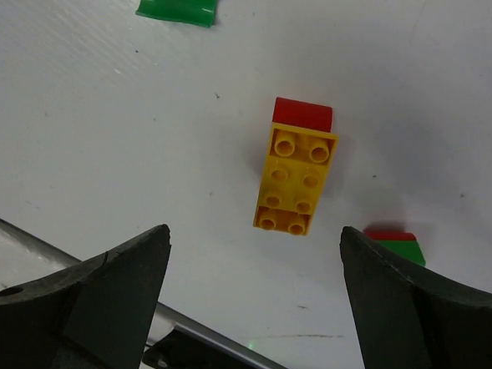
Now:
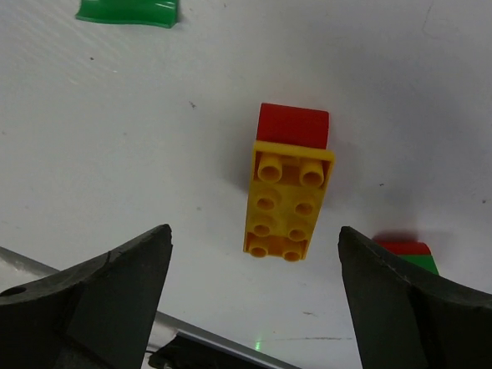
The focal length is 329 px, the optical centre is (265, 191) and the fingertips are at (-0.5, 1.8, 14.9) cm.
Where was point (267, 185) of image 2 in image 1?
[280, 160]
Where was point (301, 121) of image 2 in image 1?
[310, 112]
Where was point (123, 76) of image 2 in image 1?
[161, 67]
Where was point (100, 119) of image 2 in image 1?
[135, 105]
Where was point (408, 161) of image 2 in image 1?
[396, 155]
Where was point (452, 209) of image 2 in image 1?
[434, 202]
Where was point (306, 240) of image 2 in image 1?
[310, 215]
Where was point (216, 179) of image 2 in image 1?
[231, 164]
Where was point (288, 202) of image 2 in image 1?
[297, 176]
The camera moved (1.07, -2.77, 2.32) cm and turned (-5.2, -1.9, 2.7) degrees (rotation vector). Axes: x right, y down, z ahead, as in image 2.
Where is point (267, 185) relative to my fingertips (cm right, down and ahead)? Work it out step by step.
Match in image 1: (280, 160)
Lens distortion: small
Without the rotation = (280, 160) rotated by (5.2, 1.9, -2.7) degrees = (289, 128)
Parallax in y = 128 - 185 = -57 px
Pixels from centre = 128 - 191 = -63 px
Depth = (focal length * move down - pixels from centre * move ahead) / parallax = (329 * (-2.77) - (-63) * 2.32) / (-57) = (-911.33 - (-146.16)) / (-57) = -765.17 / (-57) = 13.4 cm
Right of the camera = (x - centre x) * depth / focal length = (267 - 265) * 13.4 / 329 = 0.1 cm
Down from the camera = (y - centre y) * depth / focal length = (185 - 191) * 13.4 / 329 = -0.2 cm
Offset = (right, down, depth) - fingertips = (0.1, -0.2, 13.4) - (-0.5, 1.8, 14.9) = (0.6, -2.0, -1.5) cm
Between the fingers? no
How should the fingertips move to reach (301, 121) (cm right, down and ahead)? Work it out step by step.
Match in image 1: (310, 112)
Lens distortion: small
Without the rotation = (310, 112) rotated by (5.2, 1.9, -2.7) degrees = (318, 77)
Parallax in y = 77 - 121 = -44 px
Pixels from centre = 77 - 191 = -114 px
Depth = (focal length * move down - pixels from centre * move ahead) / parallax = (329 * (-2.77) - (-114) * 2.32) / (-44) = (-911.33 - (-264.48)) / (-44) = -646.85 / (-44) = 14.7 cm
Right of the camera = (x - centre x) * depth / focal length = (301 - 265) * 14.7 / 329 = 1.6 cm
Down from the camera = (y - centre y) * depth / focal length = (121 - 191) * 14.7 / 329 = -3.1 cm
Offset = (right, down, depth) - fingertips = (1.6, -3.1, 14.7) - (-0.5, 1.8, 14.9) = (2.1, -4.9, -0.2) cm
Between the fingers? no
